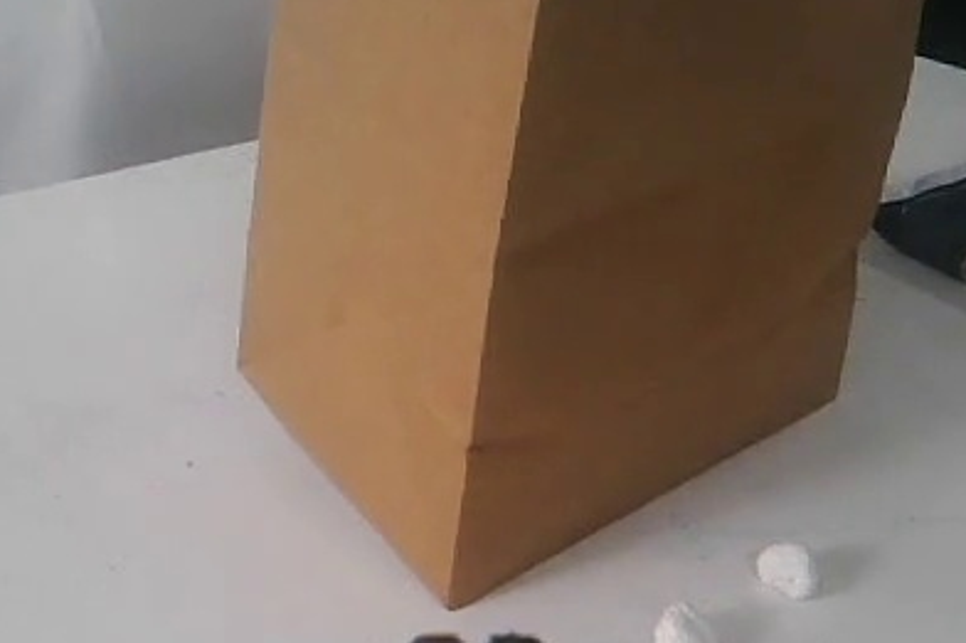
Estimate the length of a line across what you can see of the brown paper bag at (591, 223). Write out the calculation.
Real span: about 22.2 cm
Edge pixels: (256, 188), (854, 252)
Apparent span = sqrt((854 - 256)^2 + (252 - 188)^2) = 601 px
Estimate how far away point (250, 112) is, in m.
0.840
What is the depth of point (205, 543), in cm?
43.1
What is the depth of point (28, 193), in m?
0.716
